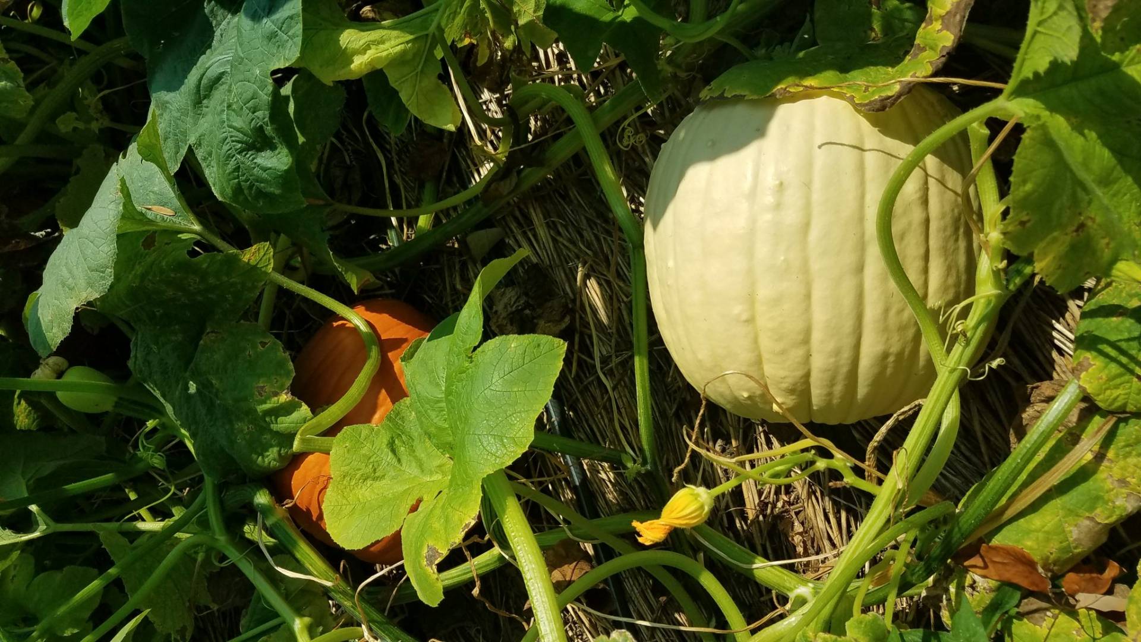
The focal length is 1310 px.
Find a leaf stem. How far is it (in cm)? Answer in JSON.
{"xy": [634, 262], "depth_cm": 114.3}
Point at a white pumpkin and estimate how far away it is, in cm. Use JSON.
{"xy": [803, 252], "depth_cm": 99.5}
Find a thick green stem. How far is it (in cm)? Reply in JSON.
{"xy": [936, 397], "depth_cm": 98.0}
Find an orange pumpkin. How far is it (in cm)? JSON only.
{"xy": [328, 386], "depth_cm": 126.7}
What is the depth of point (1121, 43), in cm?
85.6
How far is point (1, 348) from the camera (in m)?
1.36
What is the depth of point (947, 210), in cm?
99.0
